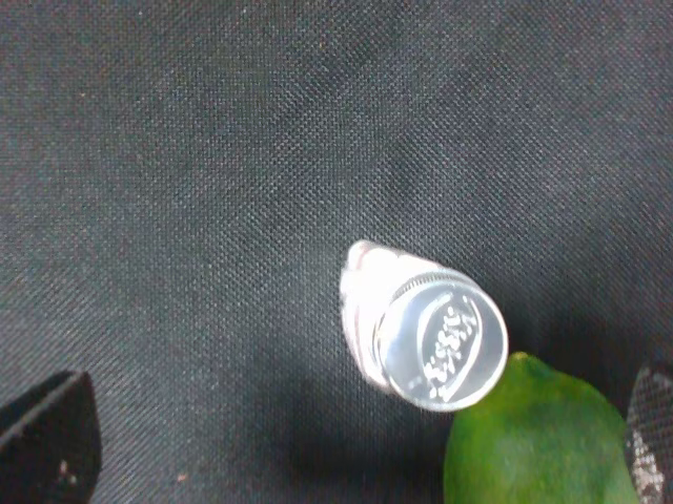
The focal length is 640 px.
What horizontal-and-vertical displacement aligns the gripper with the green fruit seen at column 541, row 441? In centimeters, please. Round it. Reply in plain English.
=> Getting the TCP in line with the green fruit seen at column 541, row 441 takes 5 centimetres to the right and 3 centimetres down.
Report the distance the green fruit seen at column 541, row 441 lies ahead of the fingertips along the gripper's heading. In centimeters, please. Round it. Reply in plain English.
=> The forward distance from the fingertips along the gripper's axis to the green fruit seen at column 541, row 441 is 3 centimetres.
